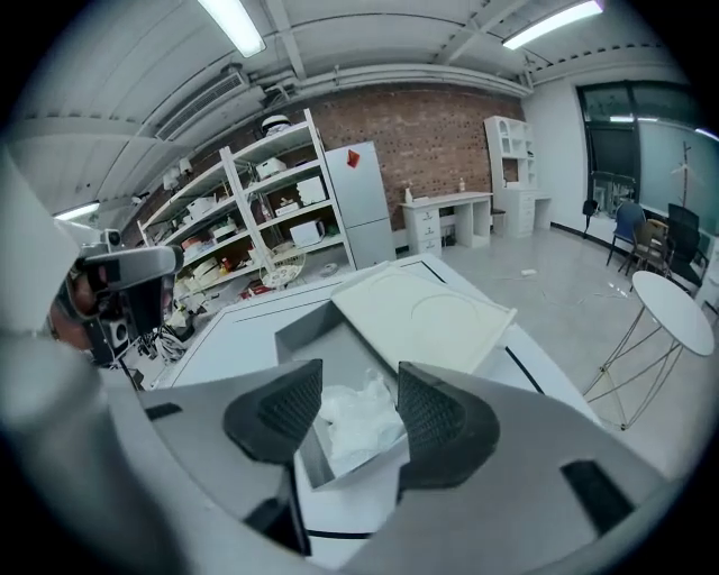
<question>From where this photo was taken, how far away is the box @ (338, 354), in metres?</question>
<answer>0.27 metres</answer>
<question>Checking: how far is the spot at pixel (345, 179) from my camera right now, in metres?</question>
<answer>1.62 metres</answer>
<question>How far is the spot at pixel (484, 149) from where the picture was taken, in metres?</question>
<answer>1.96 metres</answer>
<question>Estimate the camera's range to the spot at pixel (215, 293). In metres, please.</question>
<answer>1.95 metres</answer>
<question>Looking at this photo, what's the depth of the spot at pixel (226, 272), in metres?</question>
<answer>2.02 metres</answer>
